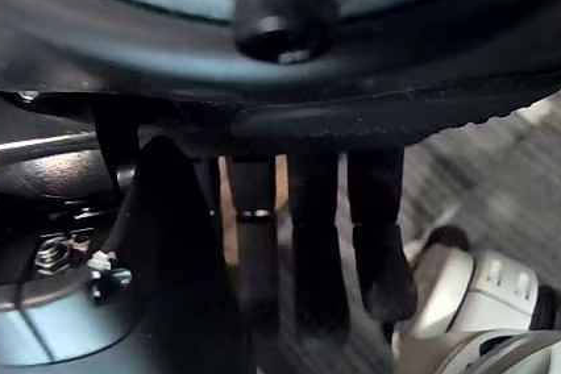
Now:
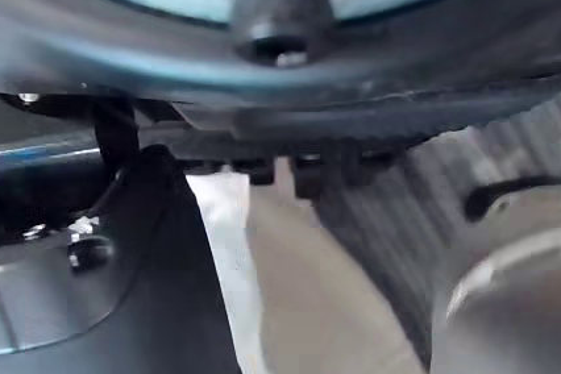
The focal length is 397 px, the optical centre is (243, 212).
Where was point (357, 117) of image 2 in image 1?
on the gripper
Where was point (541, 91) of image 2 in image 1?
on the gripper
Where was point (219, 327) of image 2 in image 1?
on the gripper
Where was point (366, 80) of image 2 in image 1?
on the gripper
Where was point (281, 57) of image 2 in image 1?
on the gripper
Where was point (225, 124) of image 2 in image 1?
on the gripper
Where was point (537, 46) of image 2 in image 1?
on the gripper
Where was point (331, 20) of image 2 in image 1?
on the gripper
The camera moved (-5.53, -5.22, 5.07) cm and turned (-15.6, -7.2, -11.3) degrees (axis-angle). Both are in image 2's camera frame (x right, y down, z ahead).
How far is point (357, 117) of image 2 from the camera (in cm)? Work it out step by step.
Same point in image 1: it moves with the camera, so can't triangulate
Depth ≈ 6.7 cm
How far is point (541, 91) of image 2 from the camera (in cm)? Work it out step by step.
Same point in image 1: it moves with the camera, so can't triangulate
Depth ≈ 6.1 cm
